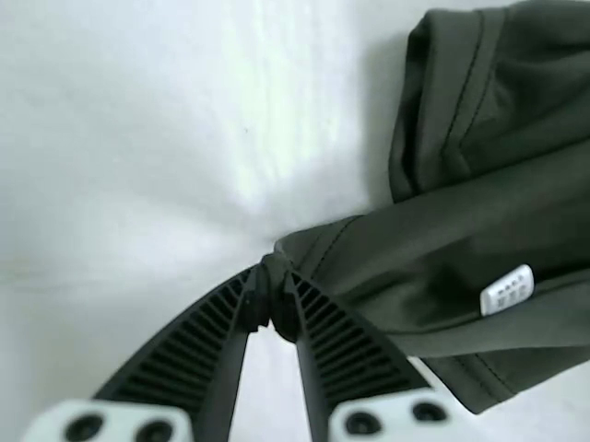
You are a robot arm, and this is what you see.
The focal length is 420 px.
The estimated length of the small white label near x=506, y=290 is 2.1 cm.
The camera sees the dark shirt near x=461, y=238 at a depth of 13.8 cm.
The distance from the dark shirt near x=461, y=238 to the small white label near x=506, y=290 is 2.5 cm.
